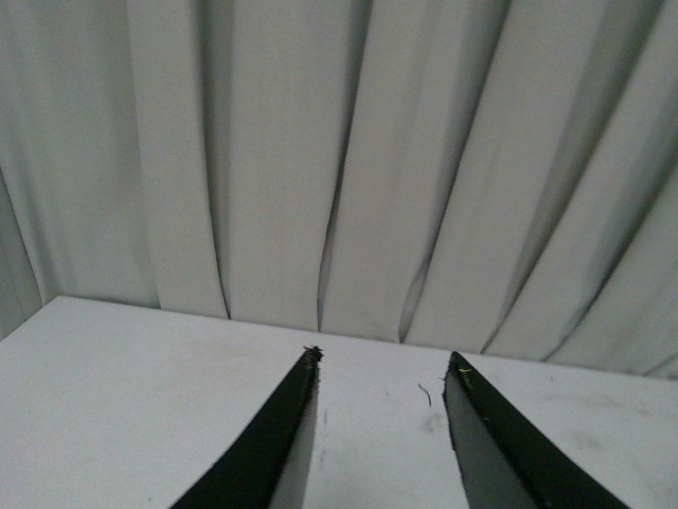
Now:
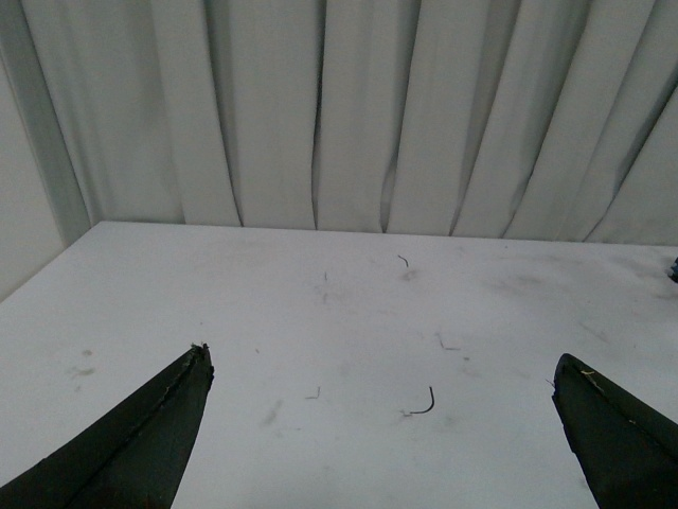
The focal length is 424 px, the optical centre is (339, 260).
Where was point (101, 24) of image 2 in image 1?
[63, 76]
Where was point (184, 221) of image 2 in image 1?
[159, 305]
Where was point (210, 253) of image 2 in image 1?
[182, 363]
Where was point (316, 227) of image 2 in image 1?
[319, 329]
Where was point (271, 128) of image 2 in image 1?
[273, 219]
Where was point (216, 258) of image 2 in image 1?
[189, 371]
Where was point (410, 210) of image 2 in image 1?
[437, 324]
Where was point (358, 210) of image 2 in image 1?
[373, 317]
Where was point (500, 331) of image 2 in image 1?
out of view
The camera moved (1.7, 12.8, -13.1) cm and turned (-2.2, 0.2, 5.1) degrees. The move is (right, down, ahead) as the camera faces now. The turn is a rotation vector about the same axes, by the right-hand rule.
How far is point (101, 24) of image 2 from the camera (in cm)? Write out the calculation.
In image 1: (63, 76)
Lens distortion: small
With the camera's turn undone = (63, 76) rotated by (2.2, -0.2, -5.1) degrees = (40, 82)
Shift in x = 40 − 101 = -61 px
Pixels from centre = 40 − 339 = -299 px
Depth = (focal length × move right − pixels from centre × move ahead) / shift = (424 × 1.7 − (-299) × (-13.1)) / (-61) = (720.8 − 3916.9) / (-61) = -3196.1 / (-61) = 52.4 cm
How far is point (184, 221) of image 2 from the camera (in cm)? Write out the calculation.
In image 1: (159, 305)
Lens distortion: small
With the camera's turn undone = (159, 305) rotated by (2.2, -0.2, -5.1) degrees = (162, 304)
Shift in y = 304 − 221 = 83 px
Pixels from centre = 304 − 260 = 44 px
Depth = (focal length × move down − pixels from centre × move ahead) / shift = (424 × 12.8 − 44 × (-13.1)) / 83 = (5427.2 − (-576.4)) / 83 = 6003.6 / 83 = 72.3 cm
